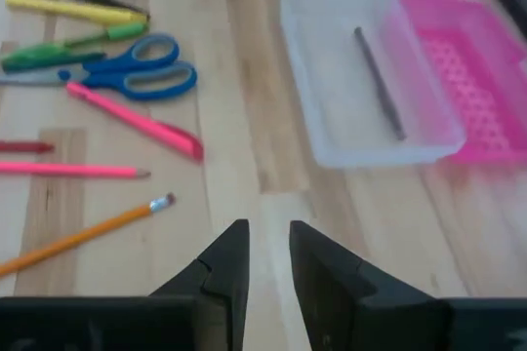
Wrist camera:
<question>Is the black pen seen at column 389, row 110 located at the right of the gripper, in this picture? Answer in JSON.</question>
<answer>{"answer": true}</answer>
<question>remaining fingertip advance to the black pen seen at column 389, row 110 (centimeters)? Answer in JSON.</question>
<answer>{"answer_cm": 22.4}</answer>
